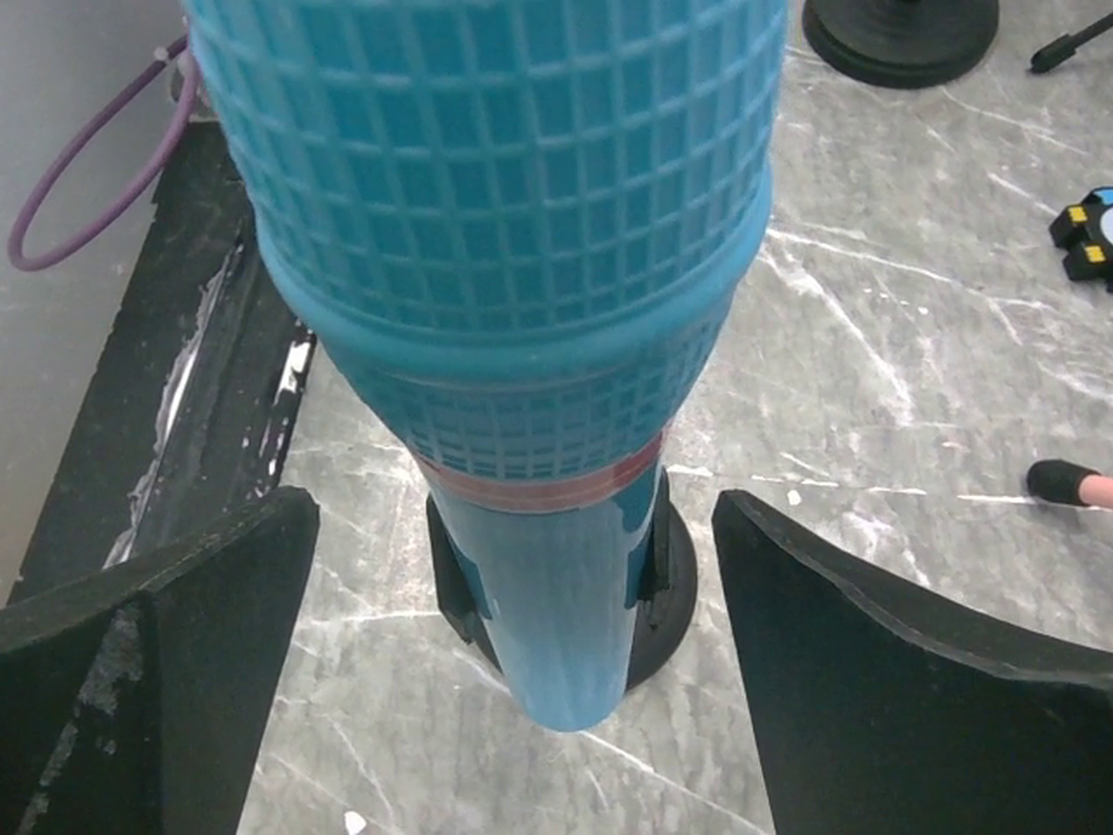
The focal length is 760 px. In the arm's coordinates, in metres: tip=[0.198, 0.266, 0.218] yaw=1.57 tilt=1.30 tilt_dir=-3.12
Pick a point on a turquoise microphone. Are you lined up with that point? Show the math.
Turquoise microphone: pixel (508, 296)
Going straight down, the gripper lands at: (560, 649)
Error right in the image: about 0.010 m (measured parallel to the ground, though from here the point appears left of the landing spot)
Error up in the image: about -0.010 m (measured parallel to the ground, though from here the point appears above the landing spot)
Image right, in the arm's axes = (cos(yaw), sin(yaw)) = (cos(1.57), sin(1.57)) = (0.001, 1.000)
Image up, in the arm's axes = (-sin(yaw), cos(yaw)) = (-1.000, 0.001)
Move = error right * image right + error up * image up = 0.010 * (0.001, 1.000) + (-0.010) * (-1.000, 0.001) = (0.010, 0.010) m
Target = tip + move = (0.198, 0.266) + (0.010, 0.010) = (0.208, 0.276) m
Length of the move = sqrt(0.010^2 + 0.010^2) = 0.014 m
Lined up (within 0.02 m)? 0.014 < 0.02, so yes
